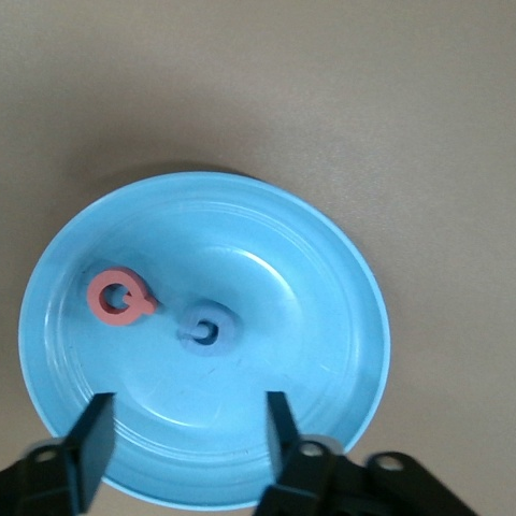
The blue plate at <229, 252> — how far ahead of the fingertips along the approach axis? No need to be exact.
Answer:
Approx. 3 in
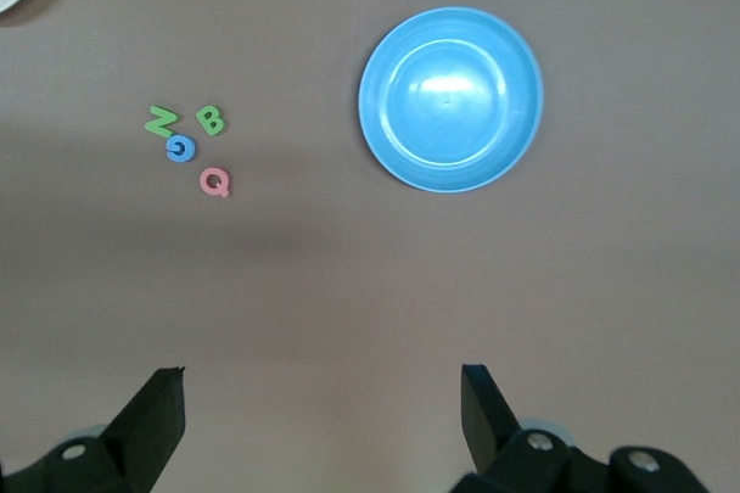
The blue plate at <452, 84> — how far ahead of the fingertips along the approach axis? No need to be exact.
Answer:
Approx. 15 in
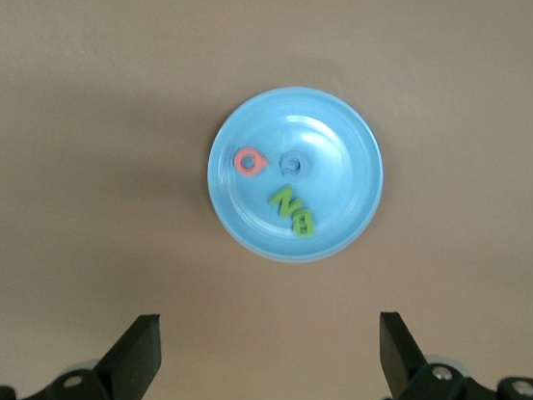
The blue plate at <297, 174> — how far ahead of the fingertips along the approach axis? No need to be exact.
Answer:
Approx. 11 in
